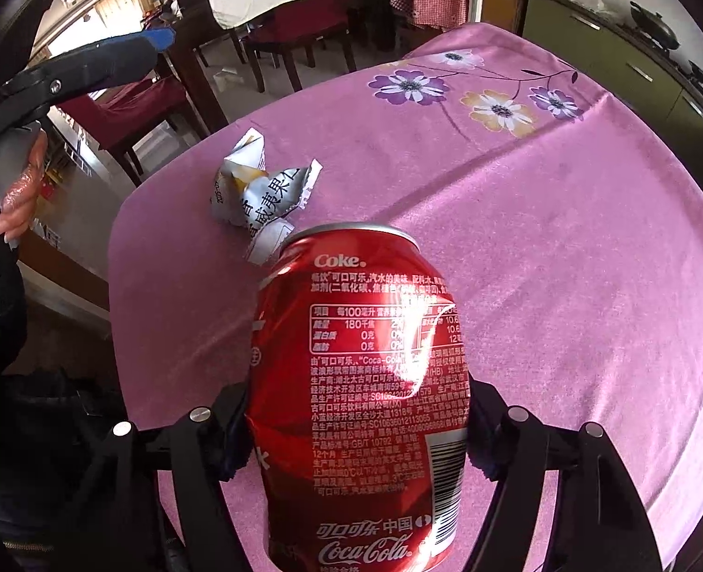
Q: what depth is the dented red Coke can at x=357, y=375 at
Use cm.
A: It's roughly 7.4 cm from the lens.
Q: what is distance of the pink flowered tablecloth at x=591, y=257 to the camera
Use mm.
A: 134 mm from the camera.
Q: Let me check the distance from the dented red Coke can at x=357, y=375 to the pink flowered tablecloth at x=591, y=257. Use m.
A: Just about 0.166 m.
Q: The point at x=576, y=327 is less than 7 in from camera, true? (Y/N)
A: Y
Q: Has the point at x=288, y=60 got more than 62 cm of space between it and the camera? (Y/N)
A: Y
